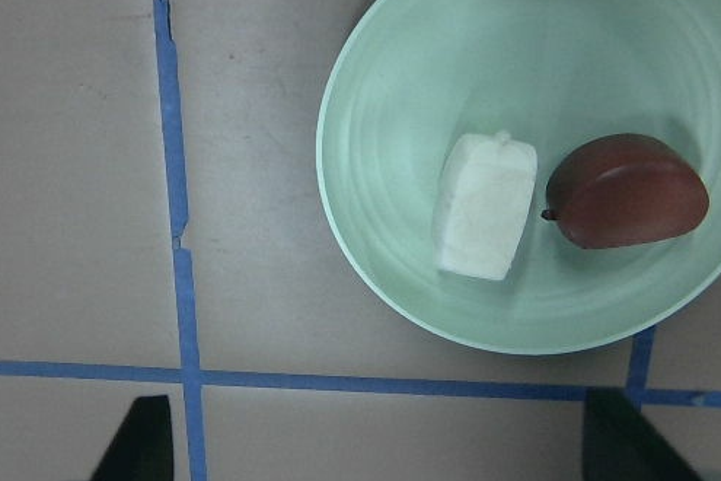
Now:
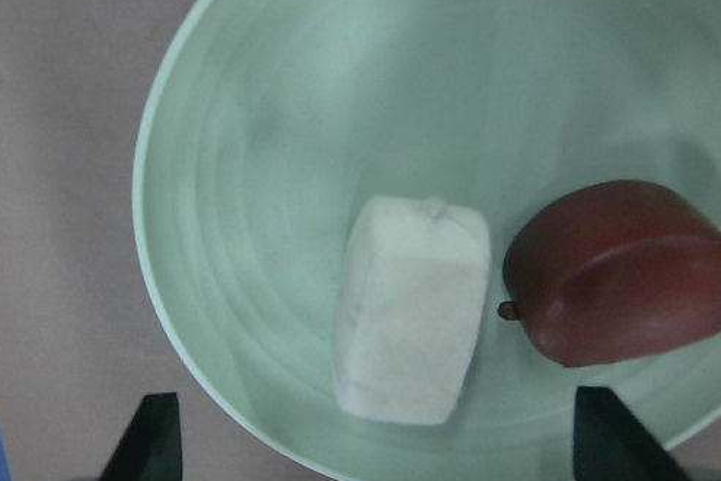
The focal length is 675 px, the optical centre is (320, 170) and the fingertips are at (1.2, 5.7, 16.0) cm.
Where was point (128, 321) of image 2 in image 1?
[292, 222]
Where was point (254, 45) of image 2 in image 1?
[394, 38]
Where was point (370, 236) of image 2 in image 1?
[462, 152]
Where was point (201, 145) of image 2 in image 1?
[356, 101]
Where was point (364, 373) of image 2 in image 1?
[454, 239]
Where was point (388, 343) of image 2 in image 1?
[470, 220]
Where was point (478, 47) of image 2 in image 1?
[535, 43]
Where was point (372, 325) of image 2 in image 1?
[461, 208]
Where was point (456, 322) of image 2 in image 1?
[514, 208]
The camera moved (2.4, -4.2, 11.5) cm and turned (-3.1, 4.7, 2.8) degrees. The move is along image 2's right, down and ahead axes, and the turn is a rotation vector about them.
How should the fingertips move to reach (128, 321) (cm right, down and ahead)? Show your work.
Same point in image 1: (292, 222)
Lens distortion: small
Corrected for the turn = (292, 222) rotated by (3.1, -4.7, -2.8) degrees = (238, 188)
Shift in y = 188 - 321 = -133 px
Pixels from centre = 188 - 170 = 18 px
Depth = (focal length * move down - pixels from centre * move ahead) / shift = (675 * (-4.2) - 18 * 11.5) / (-133) = (-2835 - 207) / (-133) = -3042 / (-133) = 22.9 cm
Right of the camera = (x - centre x) * depth / focal length = (128 - 320) * 22.9 / 675 = -6.5 cm
Down from the camera = (y - centre y) * depth / focal length = (321 - 170) * 22.9 / 675 = 5.1 cm
Offset = (right, down, depth) - fingertips = (-6.5, 5.1, 22.9) - (1.2, 5.7, 16.0) = (-7.7, -0.6, 6.9) cm
Would closing now pinch that exact spot? no
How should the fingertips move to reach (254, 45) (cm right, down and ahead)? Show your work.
Same point in image 1: (394, 38)
Lens distortion: small
Corrected for the turn = (394, 38) rotated by (3.1, -4.7, -2.8) degrees = (331, -2)
Shift in x = 331 - 254 = 77 px
Pixels from centre = 331 - 320 = 11 px
Depth = (focal length * move right - pixels from centre * move ahead) / shift = (675 * 2.4 - 11 * 11.5) / 77 = (1620 - 126.5) / 77 = 1493.5 / 77 = 19.4 cm
Right of the camera = (x - centre x) * depth / focal length = (254 - 320) * 19.4 / 675 = -1.9 cm
Down from the camera = (y - centre y) * depth / focal length = (45 - 170) * 19.4 / 675 = -3.6 cm
Offset = (right, down, depth) - fingertips = (-1.9, -3.6, 19.4) - (1.2, 5.7, 16.0) = (-3.1, -9.3, 3.4) cm
Would closing now pinch that exact spot? no
